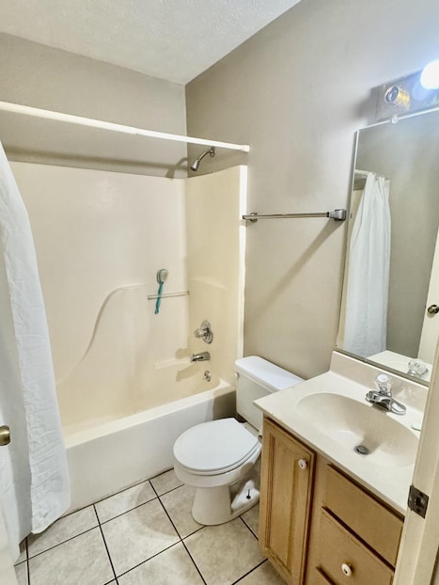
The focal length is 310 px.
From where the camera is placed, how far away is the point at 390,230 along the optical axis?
118 centimetres

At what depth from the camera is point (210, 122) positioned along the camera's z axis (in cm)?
210

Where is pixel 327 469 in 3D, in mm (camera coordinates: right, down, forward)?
(336, 550, 902)

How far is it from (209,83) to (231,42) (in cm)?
32

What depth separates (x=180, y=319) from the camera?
2.52 m

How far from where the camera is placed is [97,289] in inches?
86.4

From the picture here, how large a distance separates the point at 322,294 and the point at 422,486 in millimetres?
964

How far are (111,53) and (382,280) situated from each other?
199cm

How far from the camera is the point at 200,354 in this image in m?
2.31

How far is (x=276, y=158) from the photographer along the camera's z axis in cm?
161

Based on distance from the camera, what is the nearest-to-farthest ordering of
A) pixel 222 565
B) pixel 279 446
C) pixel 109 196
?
pixel 279 446 → pixel 222 565 → pixel 109 196

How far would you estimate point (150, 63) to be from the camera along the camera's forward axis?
6.65 feet

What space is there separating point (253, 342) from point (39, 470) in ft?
4.08

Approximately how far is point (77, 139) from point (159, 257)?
870 mm

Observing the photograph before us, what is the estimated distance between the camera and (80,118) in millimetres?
1484

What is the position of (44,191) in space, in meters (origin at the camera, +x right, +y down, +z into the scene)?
(-1.03, -0.59, 1.98)

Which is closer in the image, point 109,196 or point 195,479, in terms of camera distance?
point 195,479

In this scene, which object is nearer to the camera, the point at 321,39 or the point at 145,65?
the point at 321,39

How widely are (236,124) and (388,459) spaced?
1839mm

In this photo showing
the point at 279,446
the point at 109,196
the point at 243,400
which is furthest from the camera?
the point at 109,196

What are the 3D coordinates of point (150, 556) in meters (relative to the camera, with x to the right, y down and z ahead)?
(-0.31, 1.21, 1.37)

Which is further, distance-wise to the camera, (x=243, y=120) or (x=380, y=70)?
(x=243, y=120)

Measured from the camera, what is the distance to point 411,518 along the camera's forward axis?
0.58 m
